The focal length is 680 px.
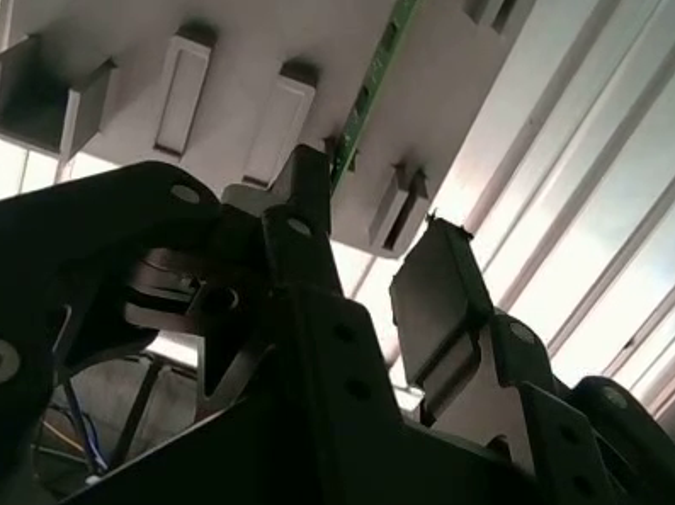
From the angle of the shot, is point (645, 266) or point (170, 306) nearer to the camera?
point (170, 306)

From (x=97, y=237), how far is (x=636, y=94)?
0.914 ft

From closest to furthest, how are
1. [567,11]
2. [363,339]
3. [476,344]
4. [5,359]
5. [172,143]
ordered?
[5,359]
[363,339]
[476,344]
[567,11]
[172,143]

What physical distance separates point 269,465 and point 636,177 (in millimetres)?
297

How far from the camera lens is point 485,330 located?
0.405ft

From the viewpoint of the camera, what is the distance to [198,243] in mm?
112

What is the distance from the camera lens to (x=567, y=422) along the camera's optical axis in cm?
9.8

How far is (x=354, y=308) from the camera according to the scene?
0.099m

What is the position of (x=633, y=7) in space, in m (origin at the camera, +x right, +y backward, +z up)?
(0.126, -0.286, 0.104)

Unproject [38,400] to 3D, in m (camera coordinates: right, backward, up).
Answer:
(-0.031, -0.068, -0.015)

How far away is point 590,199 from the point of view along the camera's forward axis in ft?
1.092

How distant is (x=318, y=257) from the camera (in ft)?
0.374

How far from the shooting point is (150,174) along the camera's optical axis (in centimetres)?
11.4

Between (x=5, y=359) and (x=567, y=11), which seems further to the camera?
(x=567, y=11)

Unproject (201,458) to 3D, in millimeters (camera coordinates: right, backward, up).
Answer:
(-15, -75, -23)

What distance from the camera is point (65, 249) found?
3.51 inches

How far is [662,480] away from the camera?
10.7cm

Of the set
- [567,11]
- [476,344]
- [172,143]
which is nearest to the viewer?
[476,344]

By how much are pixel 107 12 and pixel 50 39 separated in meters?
0.030

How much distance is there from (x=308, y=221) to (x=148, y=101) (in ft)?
0.684

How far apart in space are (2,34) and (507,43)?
22.5 cm

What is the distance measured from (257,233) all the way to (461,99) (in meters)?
0.207

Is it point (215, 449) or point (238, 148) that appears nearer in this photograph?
point (215, 449)
